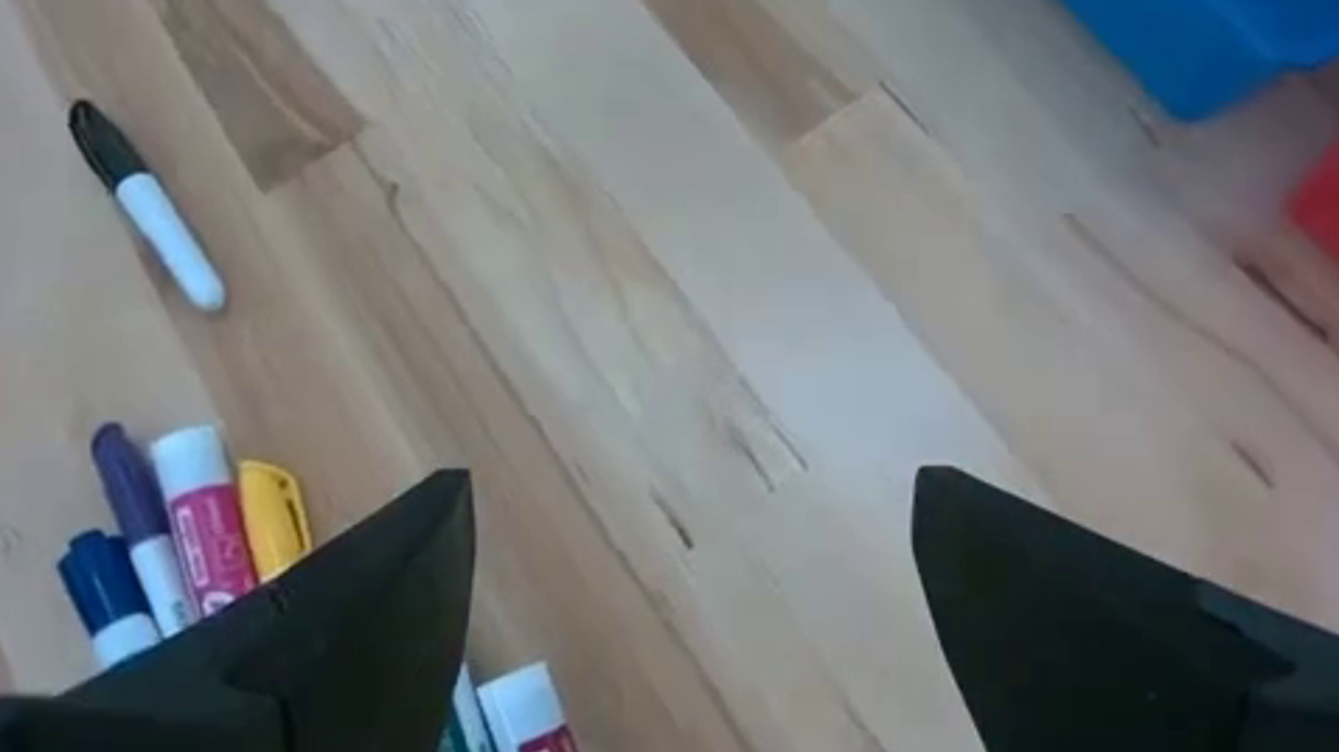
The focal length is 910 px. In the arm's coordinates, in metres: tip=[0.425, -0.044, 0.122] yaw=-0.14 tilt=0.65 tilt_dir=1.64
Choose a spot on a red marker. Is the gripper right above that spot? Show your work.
Red marker: at (195, 475)
Where the gripper would land: (725, 551)
Error right in the image ≈ -0.141 m
Error up in the image ≈ 0.020 m
Image right, in the arm's axes = (cos(yaw), sin(yaw)) = (cos(-0.14), sin(-0.14)) = (0.990, -0.140)
Image up, in the arm's axes = (-sin(yaw), cos(yaw)) = (0.140, 0.990)
Move = error right × image right + error up × image up = -0.141 × (0.990, -0.140) + 0.020 × (0.140, 0.990) = (-0.137, 0.040) m
Goal = tip + move = (0.425, -0.044) + (-0.137, 0.040) = (0.288, -0.004) m
Length of the move = √((-0.137)² + 0.040²) = 0.143 m
Lined up (within 0.02 m)? 0.143 ≥ 0.02, so no
